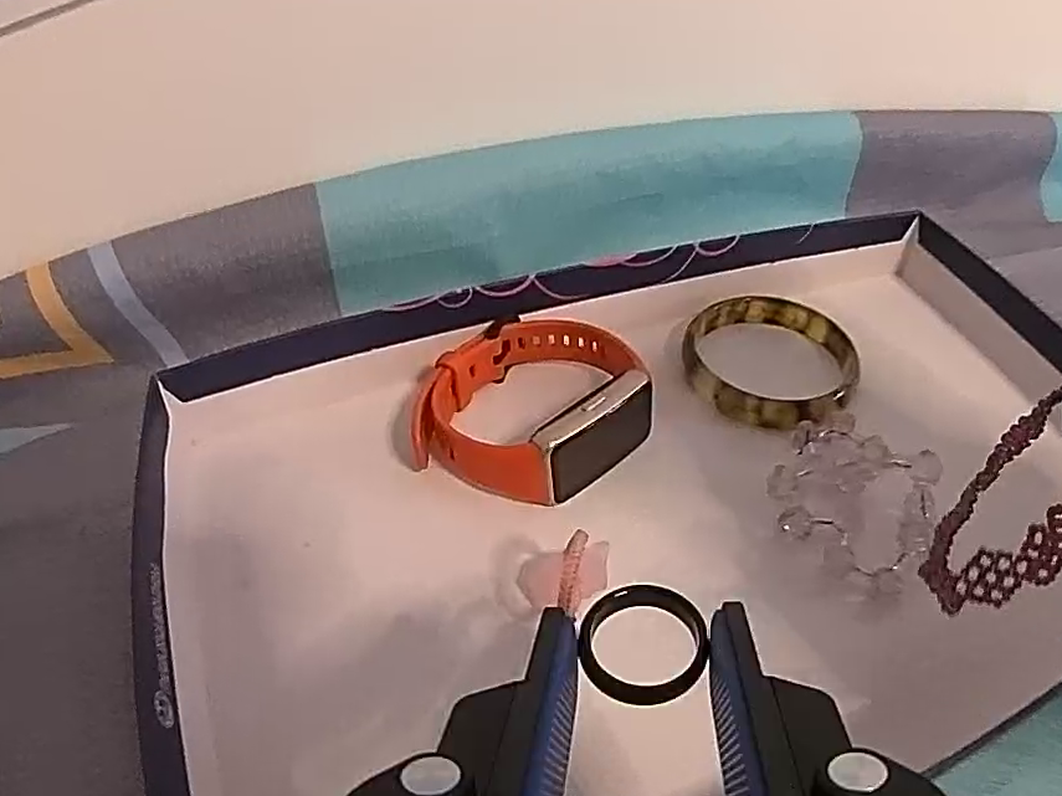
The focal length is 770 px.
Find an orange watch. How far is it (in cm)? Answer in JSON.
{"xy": [606, 424], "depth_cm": 21.0}
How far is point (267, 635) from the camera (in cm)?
17.6
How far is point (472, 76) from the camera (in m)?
0.27
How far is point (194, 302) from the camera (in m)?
0.25
